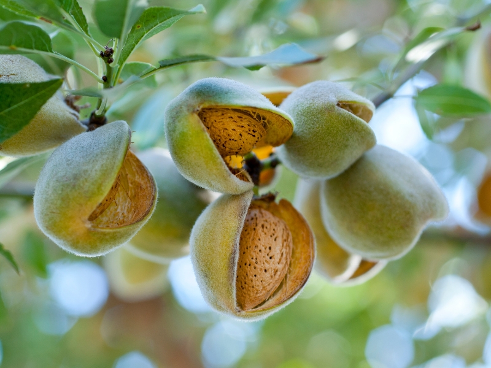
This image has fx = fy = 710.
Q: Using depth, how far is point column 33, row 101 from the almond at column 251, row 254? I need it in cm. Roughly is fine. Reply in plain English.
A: The segment joining point column 33, row 101 and the almond at column 251, row 254 has a length of 8 cm.
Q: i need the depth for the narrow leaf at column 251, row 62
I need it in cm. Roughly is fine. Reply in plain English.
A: In camera coordinates, the narrow leaf at column 251, row 62 has a depth of 21 cm.
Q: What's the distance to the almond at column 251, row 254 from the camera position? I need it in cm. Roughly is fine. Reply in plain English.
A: The depth of the almond at column 251, row 254 is 22 cm.
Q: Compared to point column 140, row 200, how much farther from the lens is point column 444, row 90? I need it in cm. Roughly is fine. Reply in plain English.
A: Depth-wise, point column 444, row 90 exceeds point column 140, row 200 by 5 cm.
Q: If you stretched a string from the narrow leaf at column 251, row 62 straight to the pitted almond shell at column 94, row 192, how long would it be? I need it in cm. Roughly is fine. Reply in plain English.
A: The direct distance between the narrow leaf at column 251, row 62 and the pitted almond shell at column 94, row 192 works out to 6 cm.
